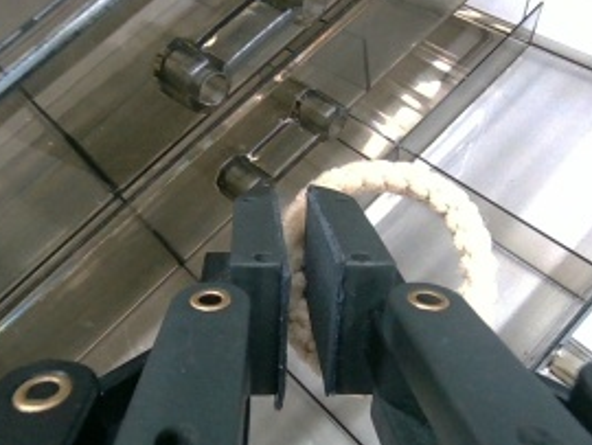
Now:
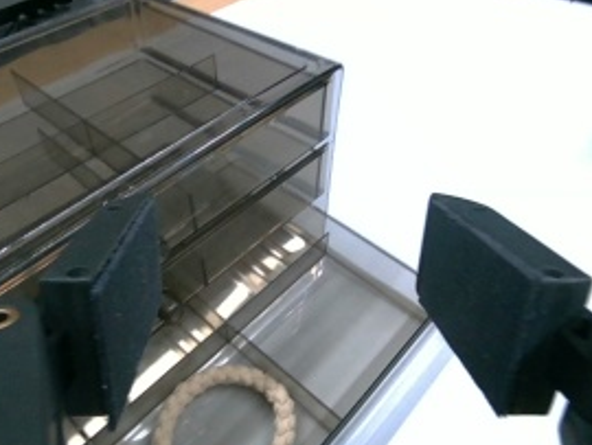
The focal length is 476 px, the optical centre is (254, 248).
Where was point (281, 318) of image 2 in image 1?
[470, 141]
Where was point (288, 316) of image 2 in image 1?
[479, 137]
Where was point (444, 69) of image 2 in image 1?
out of view
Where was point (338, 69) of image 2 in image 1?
out of view
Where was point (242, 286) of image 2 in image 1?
[406, 104]
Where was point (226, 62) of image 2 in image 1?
out of view
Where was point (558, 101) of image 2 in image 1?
out of view
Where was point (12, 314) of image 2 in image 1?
on the gripper
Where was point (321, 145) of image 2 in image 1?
out of view
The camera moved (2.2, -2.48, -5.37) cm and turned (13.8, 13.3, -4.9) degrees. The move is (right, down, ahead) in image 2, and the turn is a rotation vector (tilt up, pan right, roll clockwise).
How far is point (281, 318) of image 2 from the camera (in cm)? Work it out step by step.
In image 1: (470, 141)
Lens distortion: small
Without the rotation = (470, 141) rotated by (-13.8, -13.3, 4.9) degrees = (347, 274)
Disparity in x = 347 − 281 = 66 px
Pixels from centre = 347 − 254 = 93 px
Depth = (focal length × move right − pixels from centre × move ahead) ÷ disparity = (476 × 2.2 − 93 × (-5.37)) ÷ 66 = (1047.2 − (-499.41)) ÷ 66 = 1546.61 ÷ 66 = 23.4 cm
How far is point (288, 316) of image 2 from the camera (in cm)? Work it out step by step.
In image 1: (479, 137)
Lens distortion: small
Without the rotation = (479, 137) rotated by (-13.8, -13.3, 4.9) degrees = (355, 271)
Disparity in x = 355 − 288 = 67 px
Pixels from centre = 355 − 254 = 101 px
Depth = (focal length × move right − pixels from centre × move ahead) ÷ disparity = (476 × 2.2 − 101 × (-5.37)) ÷ 67 = (1047.2 − (-542.37)) ÷ 67 = 1589.57 ÷ 67 = 23.7 cm
